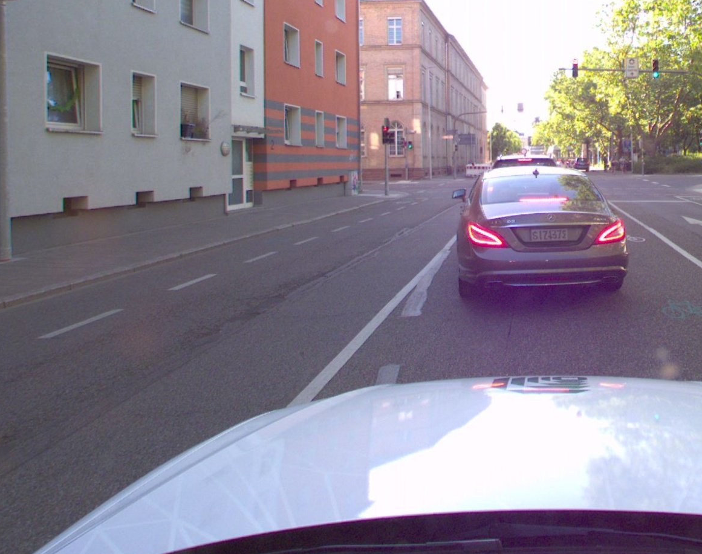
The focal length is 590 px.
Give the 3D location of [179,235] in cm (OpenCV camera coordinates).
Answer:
(-338, -98, 1408)

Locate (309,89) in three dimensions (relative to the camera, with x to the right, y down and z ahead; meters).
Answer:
(-1.53, -6.85, 22.41)

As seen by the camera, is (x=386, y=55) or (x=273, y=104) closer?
(x=273, y=104)

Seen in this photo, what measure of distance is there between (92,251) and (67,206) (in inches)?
57.2

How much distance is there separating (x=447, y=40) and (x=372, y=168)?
17.8m

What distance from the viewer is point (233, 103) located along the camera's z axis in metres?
17.6

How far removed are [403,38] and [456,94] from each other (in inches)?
725

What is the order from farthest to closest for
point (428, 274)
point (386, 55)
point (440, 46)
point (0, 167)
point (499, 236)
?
point (440, 46), point (386, 55), point (0, 167), point (428, 274), point (499, 236)

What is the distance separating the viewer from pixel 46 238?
12503 mm

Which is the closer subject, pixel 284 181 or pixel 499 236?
pixel 499 236

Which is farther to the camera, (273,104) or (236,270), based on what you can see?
(273,104)

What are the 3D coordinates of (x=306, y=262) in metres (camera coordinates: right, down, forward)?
(-0.62, -0.25, 10.07)

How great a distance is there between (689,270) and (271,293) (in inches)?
208

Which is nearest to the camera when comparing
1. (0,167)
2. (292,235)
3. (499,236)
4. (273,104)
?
(499,236)

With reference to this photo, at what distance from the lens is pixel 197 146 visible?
16097mm

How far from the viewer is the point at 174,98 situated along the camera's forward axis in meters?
15.0

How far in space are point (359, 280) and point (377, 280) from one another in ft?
0.92

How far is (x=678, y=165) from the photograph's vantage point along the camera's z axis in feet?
140

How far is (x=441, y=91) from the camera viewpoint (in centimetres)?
5203

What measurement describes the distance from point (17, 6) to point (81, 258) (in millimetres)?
4246

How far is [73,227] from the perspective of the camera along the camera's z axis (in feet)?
42.6

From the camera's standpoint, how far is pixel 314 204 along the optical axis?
71.0ft

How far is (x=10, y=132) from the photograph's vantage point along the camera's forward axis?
439 inches
